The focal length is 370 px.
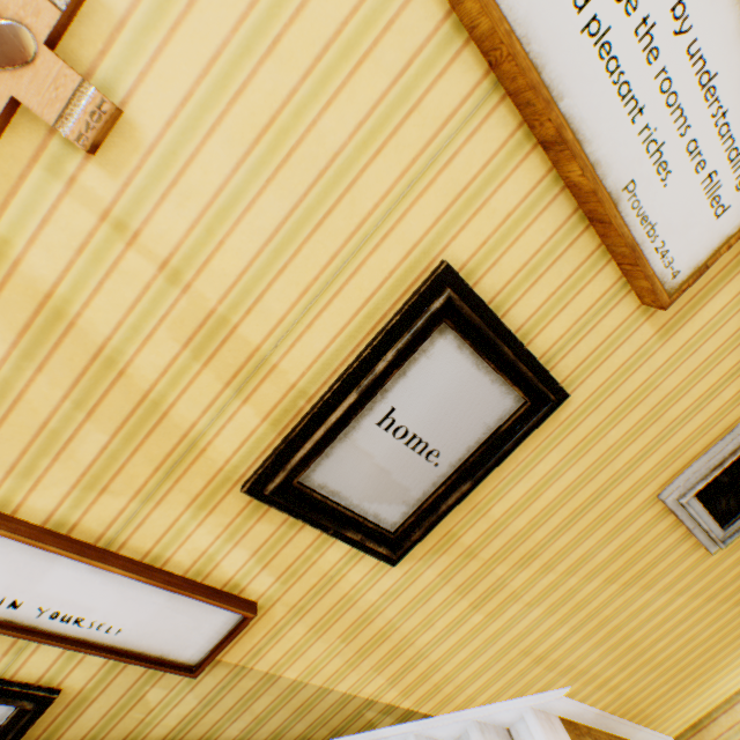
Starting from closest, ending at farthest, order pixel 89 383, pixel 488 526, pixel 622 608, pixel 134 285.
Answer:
1. pixel 134 285
2. pixel 89 383
3. pixel 488 526
4. pixel 622 608

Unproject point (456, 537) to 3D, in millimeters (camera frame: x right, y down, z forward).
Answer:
(382, 741, 1641)

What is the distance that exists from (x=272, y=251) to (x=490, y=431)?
3.31 feet

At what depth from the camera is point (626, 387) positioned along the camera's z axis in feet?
4.99

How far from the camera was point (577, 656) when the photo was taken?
2330 mm

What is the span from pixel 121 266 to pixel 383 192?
714 mm

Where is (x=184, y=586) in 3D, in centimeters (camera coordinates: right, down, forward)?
(-68, 79, 135)

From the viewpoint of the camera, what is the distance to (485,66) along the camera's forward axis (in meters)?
0.96

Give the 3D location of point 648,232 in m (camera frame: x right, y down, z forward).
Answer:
(0.87, -0.43, 1.15)

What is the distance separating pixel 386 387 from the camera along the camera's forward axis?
48.9 inches

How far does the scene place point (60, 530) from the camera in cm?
120

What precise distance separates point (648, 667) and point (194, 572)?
322 cm

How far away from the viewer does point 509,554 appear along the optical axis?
1774mm

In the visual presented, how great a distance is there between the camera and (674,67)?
3.21ft

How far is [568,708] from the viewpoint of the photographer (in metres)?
2.58

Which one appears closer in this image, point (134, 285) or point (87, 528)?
point (134, 285)

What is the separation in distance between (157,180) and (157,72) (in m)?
0.22

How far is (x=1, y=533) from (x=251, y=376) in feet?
2.84

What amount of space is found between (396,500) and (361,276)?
870mm

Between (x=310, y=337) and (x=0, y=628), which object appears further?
(x=0, y=628)

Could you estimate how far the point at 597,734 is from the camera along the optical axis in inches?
109

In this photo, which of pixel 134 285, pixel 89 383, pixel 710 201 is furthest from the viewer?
pixel 710 201

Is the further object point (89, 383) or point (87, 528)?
point (87, 528)
